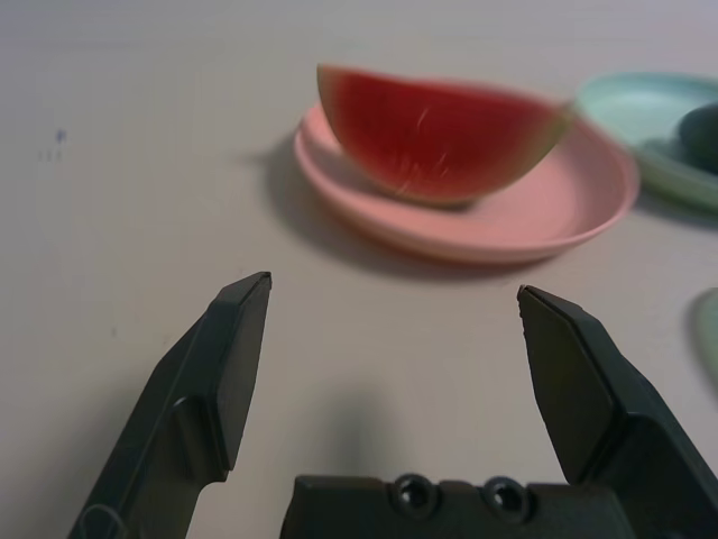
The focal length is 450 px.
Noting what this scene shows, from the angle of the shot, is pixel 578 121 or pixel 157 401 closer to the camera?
pixel 157 401

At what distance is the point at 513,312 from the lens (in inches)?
8.03

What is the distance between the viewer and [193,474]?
0.084 meters

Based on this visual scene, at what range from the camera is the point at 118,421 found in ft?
0.521

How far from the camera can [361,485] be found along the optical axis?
61 millimetres

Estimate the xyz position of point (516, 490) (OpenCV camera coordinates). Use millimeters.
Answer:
(22, 30, 60)

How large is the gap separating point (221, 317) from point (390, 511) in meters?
0.057

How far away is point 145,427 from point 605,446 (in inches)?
3.19

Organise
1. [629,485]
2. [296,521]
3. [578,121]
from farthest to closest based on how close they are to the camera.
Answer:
[578,121] > [629,485] > [296,521]

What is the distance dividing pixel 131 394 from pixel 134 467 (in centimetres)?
11.5

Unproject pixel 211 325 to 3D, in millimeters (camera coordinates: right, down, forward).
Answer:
(-32, 11, 95)

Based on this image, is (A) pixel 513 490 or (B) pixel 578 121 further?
(B) pixel 578 121

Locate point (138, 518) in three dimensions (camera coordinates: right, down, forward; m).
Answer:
(-0.032, 0.035, 0.063)

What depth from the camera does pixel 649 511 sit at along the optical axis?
0.246ft

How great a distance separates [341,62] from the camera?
38.4cm

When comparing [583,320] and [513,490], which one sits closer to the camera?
[513,490]

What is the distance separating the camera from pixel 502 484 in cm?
6.1

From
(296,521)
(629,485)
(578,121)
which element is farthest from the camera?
(578,121)

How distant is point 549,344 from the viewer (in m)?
0.107

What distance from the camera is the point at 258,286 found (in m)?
0.115

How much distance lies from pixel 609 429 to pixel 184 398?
0.249ft

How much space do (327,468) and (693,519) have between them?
0.355 ft

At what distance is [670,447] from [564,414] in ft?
0.087
